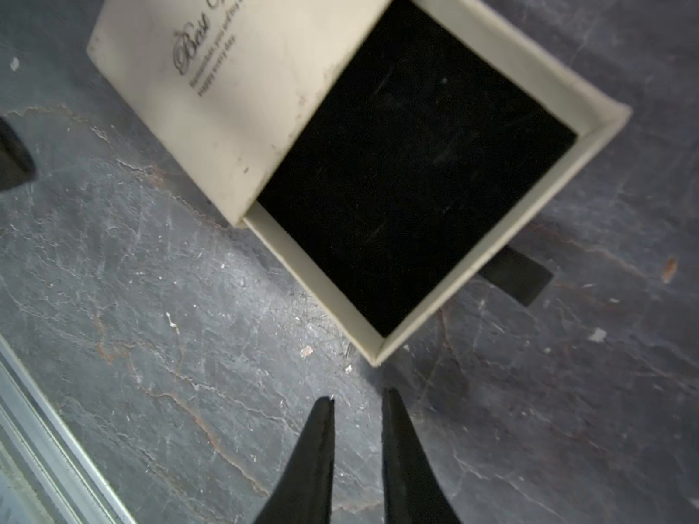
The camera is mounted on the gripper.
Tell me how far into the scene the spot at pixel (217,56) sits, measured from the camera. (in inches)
About 3.2in.

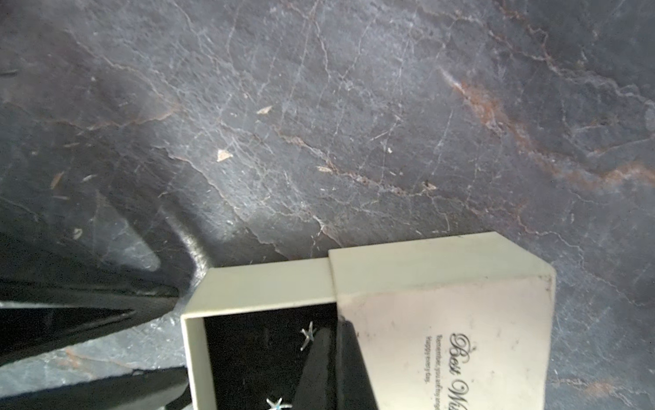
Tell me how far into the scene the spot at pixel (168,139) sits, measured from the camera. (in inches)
About 4.7in.

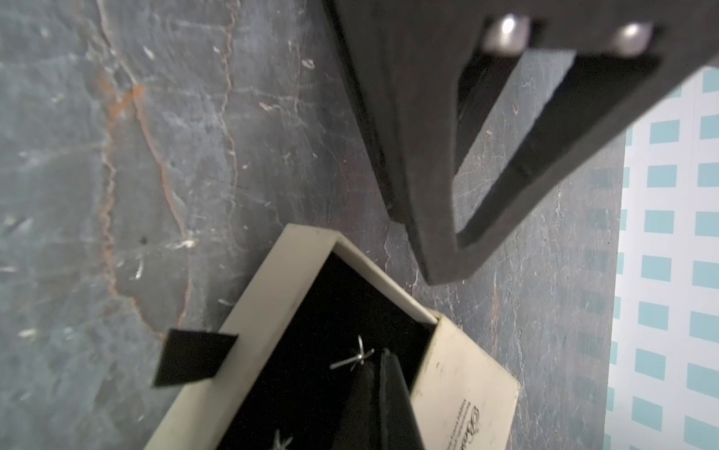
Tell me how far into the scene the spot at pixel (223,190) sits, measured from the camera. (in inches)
About 3.7in.

